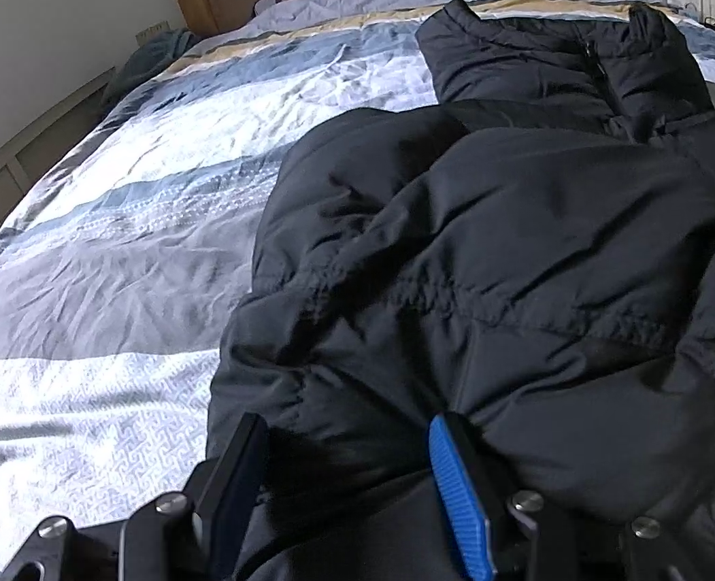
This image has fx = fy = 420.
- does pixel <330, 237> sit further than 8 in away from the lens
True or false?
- false
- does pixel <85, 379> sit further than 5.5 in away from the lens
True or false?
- true
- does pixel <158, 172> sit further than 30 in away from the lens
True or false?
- false
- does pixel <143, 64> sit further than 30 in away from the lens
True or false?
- true
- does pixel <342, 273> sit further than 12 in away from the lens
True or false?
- false
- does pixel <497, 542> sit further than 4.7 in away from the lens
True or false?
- false
